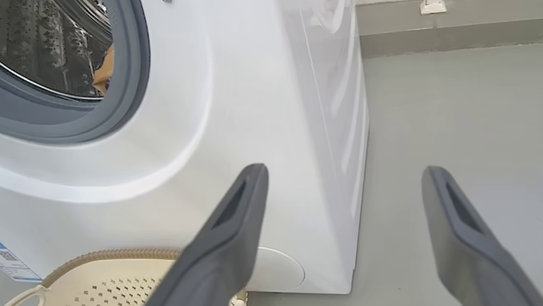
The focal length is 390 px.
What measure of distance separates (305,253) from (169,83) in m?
0.260

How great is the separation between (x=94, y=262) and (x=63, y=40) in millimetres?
314

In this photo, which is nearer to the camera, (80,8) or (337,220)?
(337,220)

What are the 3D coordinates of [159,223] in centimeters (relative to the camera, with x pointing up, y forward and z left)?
(-8.6, 51.7, 13.5)

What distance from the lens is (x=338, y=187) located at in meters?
0.478

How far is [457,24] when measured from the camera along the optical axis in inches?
36.69

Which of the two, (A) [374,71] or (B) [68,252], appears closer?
(B) [68,252]

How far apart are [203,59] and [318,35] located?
12.1 cm

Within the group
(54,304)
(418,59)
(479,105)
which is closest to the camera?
(54,304)

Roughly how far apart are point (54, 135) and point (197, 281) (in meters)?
0.471

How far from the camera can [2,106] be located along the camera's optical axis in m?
0.500

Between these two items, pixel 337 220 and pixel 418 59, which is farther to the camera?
pixel 418 59

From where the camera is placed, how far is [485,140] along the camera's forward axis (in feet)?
2.284

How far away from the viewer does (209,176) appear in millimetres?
435

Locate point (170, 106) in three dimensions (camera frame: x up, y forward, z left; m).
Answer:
(0.047, 0.409, 0.100)

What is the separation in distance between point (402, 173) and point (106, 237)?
48.1cm

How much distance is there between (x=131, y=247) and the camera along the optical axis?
1.860 ft

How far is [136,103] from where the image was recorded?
42.1cm

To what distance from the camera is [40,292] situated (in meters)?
0.545

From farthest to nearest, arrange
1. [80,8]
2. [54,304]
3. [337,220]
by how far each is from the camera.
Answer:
[80,8] > [54,304] > [337,220]

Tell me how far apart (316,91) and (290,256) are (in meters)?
0.228

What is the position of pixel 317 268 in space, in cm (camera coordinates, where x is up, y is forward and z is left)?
(-14.6, 51.0, -6.1)

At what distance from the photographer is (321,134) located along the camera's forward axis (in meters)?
0.405
